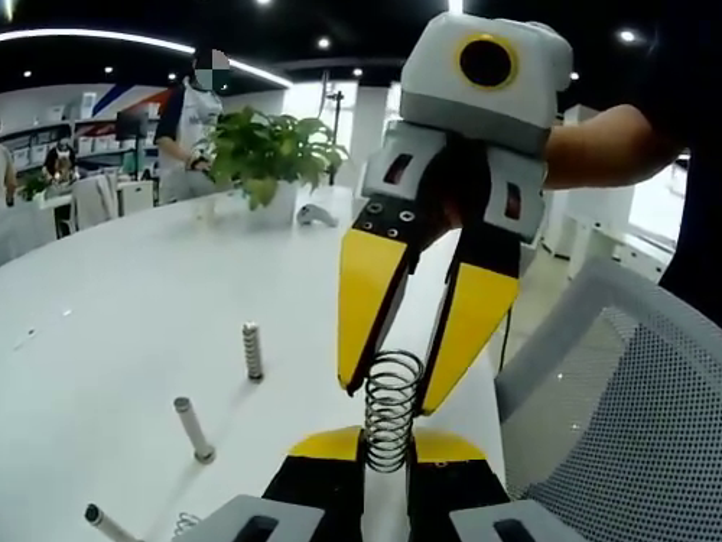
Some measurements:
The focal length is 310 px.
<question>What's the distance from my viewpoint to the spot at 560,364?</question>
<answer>9.1 in</answer>
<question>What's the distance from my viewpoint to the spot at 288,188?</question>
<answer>30.7 in</answer>
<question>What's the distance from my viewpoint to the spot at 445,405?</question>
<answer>9.7 in</answer>
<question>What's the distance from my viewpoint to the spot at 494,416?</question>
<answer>9.1 in</answer>
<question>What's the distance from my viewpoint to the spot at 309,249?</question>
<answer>25.3 in</answer>
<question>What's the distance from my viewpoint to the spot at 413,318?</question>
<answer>15.6 in</answer>
